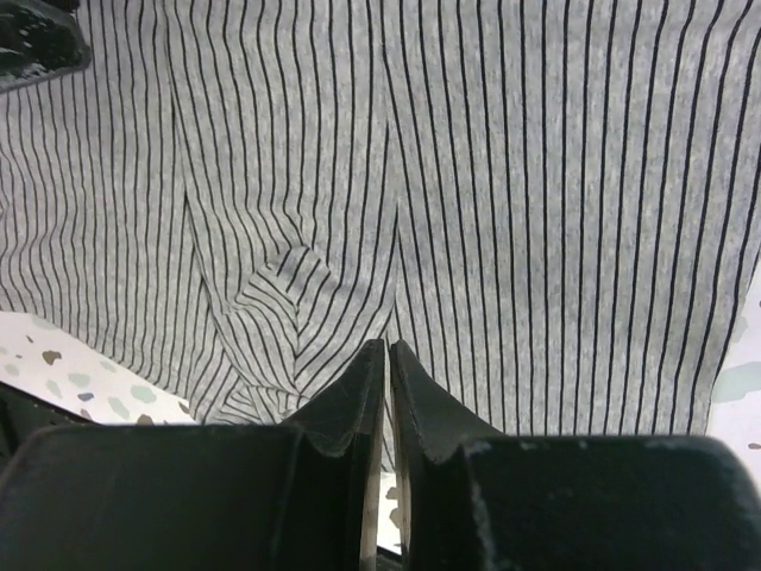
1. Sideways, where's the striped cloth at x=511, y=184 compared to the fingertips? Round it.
right 4 cm
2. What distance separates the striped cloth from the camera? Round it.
approximately 17 cm
